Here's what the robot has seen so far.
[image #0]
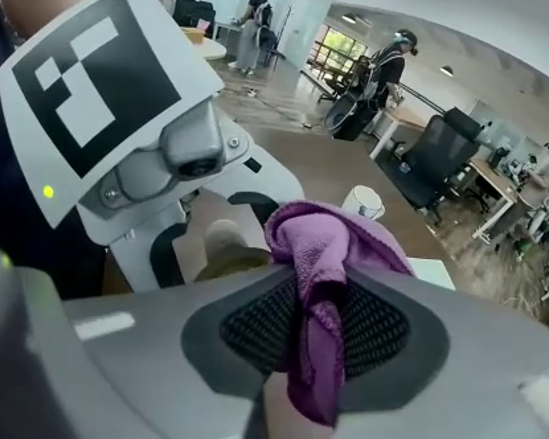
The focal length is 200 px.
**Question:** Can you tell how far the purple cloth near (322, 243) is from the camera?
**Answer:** 0.3 feet

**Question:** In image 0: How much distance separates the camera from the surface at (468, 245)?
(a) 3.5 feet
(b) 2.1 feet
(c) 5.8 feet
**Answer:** c

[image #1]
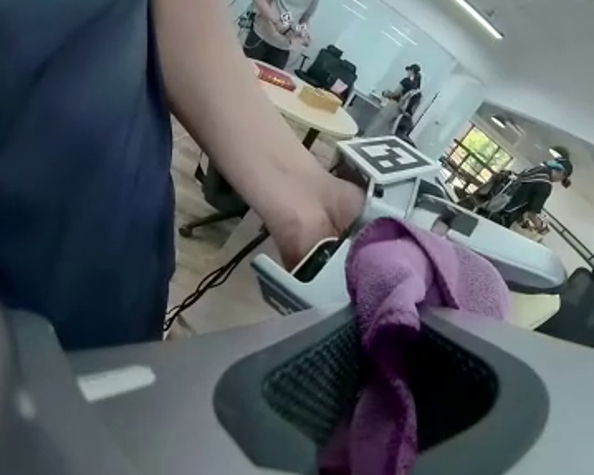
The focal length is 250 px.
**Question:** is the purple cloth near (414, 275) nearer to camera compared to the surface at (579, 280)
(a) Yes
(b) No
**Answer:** a

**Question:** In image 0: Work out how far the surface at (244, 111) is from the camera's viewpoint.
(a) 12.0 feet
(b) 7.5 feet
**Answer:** b

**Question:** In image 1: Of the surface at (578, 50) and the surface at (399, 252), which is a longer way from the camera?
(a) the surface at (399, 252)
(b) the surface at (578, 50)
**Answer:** b

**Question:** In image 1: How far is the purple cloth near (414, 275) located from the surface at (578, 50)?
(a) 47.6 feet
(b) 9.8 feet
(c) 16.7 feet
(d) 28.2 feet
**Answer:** c

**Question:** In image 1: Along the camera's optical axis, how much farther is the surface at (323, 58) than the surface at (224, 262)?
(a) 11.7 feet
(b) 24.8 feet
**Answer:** a

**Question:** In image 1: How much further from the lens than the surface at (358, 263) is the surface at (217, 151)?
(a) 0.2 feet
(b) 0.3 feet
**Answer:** b

